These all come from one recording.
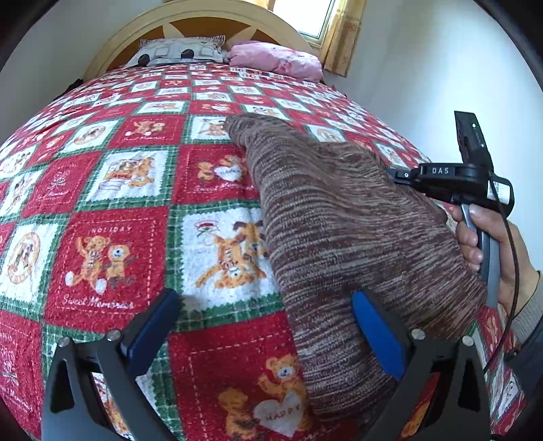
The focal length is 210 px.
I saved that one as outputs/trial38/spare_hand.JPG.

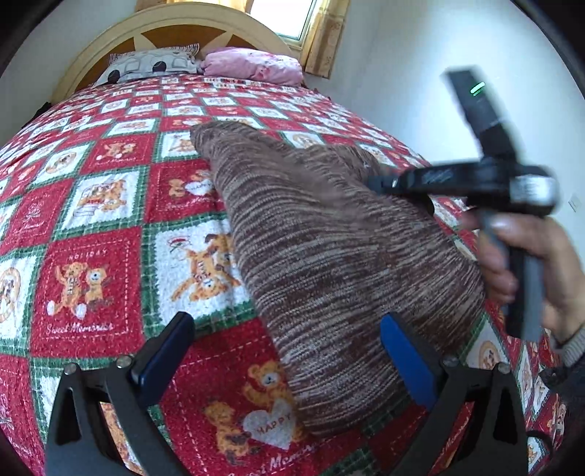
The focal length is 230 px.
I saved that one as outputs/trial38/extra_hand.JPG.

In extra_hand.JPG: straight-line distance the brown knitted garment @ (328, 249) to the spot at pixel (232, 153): 10.2 cm
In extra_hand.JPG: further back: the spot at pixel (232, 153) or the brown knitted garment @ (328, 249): the spot at pixel (232, 153)
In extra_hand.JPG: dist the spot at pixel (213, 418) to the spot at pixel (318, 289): 8.4 cm
